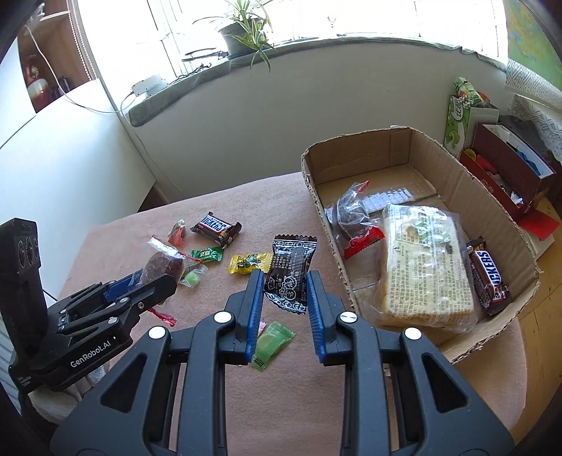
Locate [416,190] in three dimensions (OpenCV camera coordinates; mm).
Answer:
(170, -40, 237)

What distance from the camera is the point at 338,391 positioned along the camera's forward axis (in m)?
0.128

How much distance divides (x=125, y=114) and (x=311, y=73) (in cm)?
65.3

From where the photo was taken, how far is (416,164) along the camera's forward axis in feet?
0.846

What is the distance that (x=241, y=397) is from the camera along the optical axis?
139 millimetres

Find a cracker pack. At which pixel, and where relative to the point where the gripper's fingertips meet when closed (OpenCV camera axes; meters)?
[426, 266], offset (0.109, -0.002, 0.007)

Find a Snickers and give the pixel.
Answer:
[490,276]

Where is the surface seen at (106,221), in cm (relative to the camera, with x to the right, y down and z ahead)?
(-55.3, -0.2, 51.5)

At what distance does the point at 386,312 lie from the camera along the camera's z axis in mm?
129

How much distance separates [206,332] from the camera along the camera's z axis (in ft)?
0.222

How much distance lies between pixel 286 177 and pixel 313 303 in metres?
0.258

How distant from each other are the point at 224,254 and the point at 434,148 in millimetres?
295

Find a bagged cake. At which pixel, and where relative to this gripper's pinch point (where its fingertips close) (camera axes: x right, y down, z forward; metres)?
(351, 218), offset (0.062, -0.040, 0.062)

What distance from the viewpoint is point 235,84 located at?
1.739ft

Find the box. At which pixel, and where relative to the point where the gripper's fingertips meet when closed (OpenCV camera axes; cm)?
(403,168), offset (17.4, -11.3, 14.3)

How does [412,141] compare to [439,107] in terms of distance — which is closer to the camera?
[412,141]

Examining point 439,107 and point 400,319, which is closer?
point 400,319

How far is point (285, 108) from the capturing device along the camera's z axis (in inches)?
23.32

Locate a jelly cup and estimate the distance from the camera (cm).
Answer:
(176,232), 28.7 cm

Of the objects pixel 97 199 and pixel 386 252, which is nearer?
pixel 386 252

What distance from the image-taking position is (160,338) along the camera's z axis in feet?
0.196

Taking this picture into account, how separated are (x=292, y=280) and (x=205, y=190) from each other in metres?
0.777

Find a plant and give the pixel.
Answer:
(242, 29)
